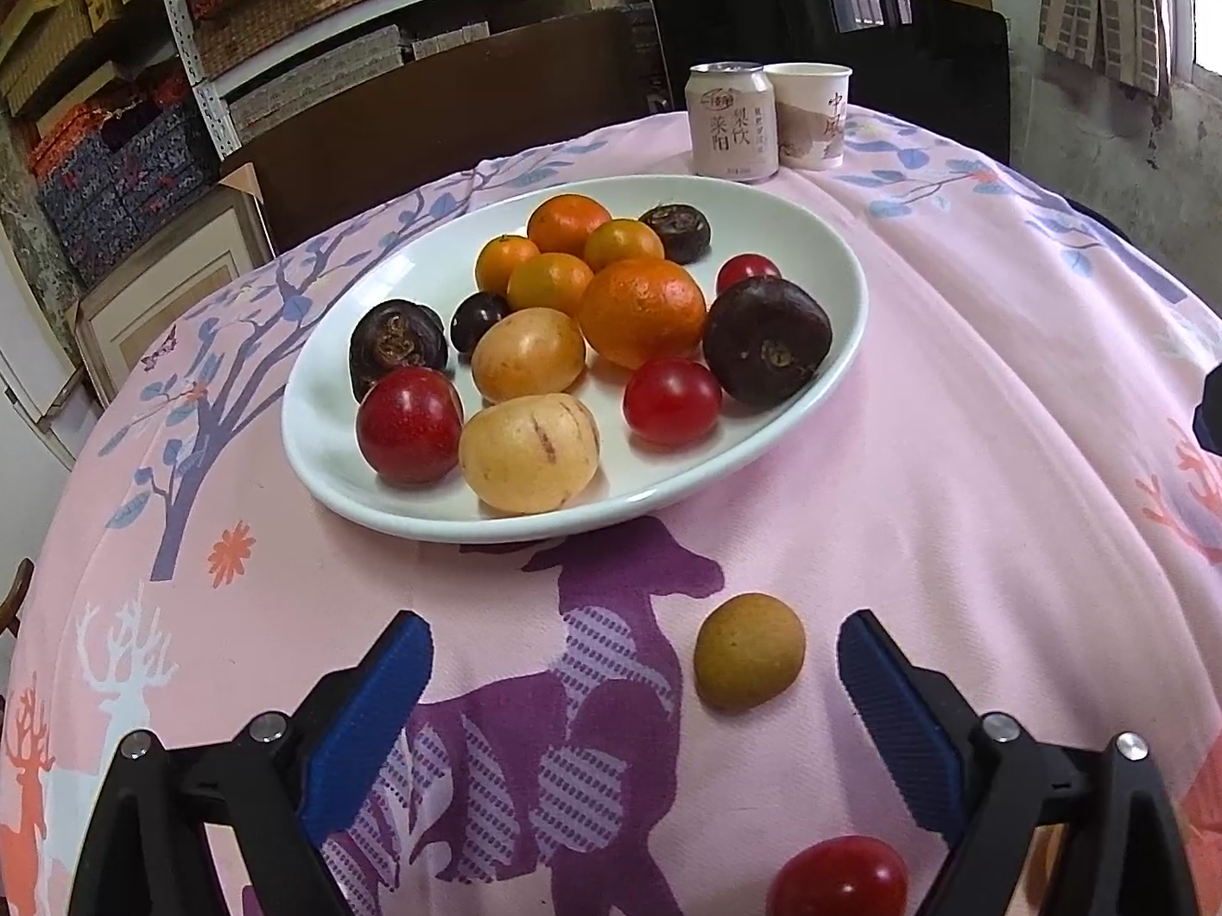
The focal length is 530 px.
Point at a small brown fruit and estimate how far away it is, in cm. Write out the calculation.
Pixel: (750, 653)
Edge pixels: (694, 677), (803, 623)
Span in pixels = √((803 − 694)² + (677 − 623)²) = 122 px
True span ≈ 2.9 cm
Depth = focal length × true span ÷ span in pixels = 530 × 2.9 ÷ 122 = 12.6 cm
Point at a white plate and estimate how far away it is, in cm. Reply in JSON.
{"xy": [824, 251], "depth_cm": 20.7}
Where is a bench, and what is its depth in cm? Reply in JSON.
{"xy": [988, 510], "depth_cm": 14.9}
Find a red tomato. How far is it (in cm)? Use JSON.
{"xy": [838, 896], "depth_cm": 7.4}
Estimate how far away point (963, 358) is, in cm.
19.4
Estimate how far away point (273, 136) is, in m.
0.719
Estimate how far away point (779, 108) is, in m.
0.320
